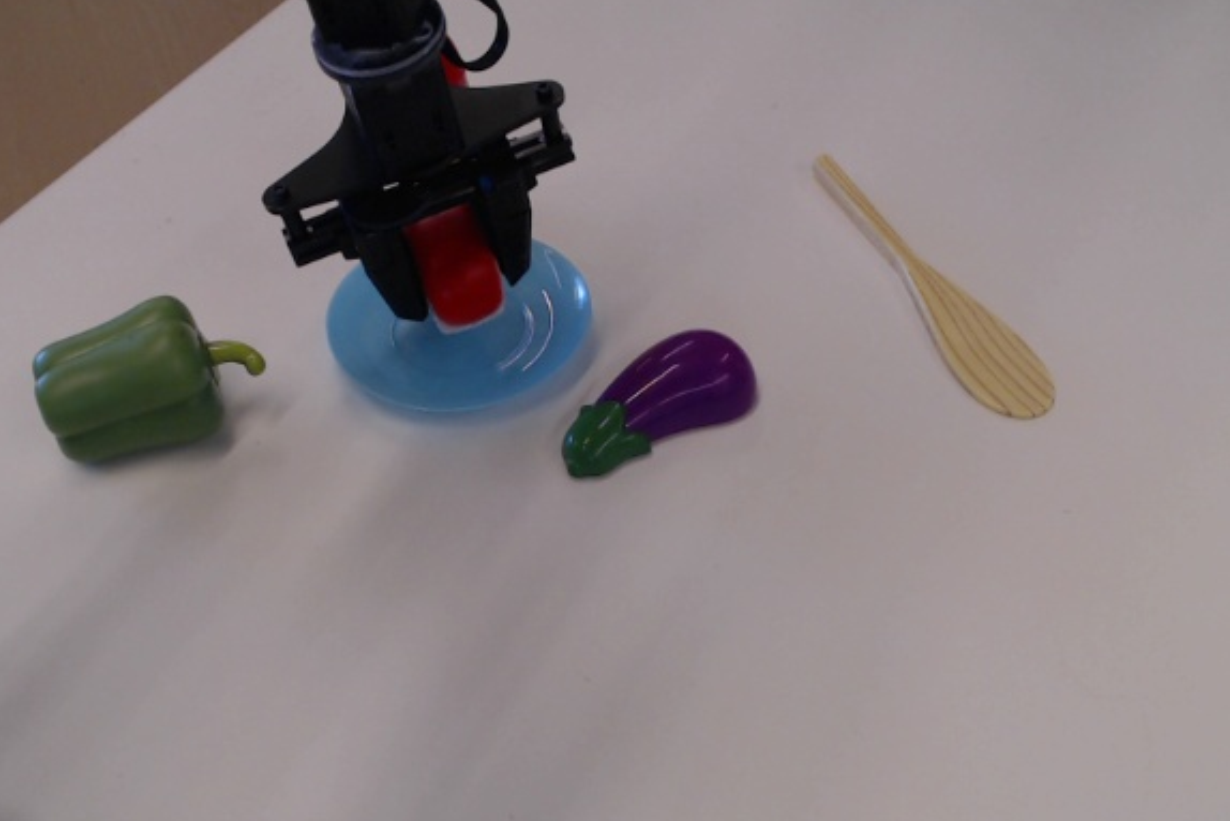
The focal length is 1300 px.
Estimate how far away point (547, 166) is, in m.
0.45
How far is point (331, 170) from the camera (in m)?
0.42
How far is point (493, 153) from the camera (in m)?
0.43
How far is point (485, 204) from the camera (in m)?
0.46
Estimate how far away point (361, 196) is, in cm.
43.0
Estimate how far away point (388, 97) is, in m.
0.39
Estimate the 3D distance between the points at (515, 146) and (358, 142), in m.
0.05
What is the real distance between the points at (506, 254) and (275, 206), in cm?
8.4
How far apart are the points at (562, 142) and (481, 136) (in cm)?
3.3
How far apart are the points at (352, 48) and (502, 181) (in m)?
0.07
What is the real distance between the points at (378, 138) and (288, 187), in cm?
3.9
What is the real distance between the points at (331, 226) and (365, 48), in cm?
7.3
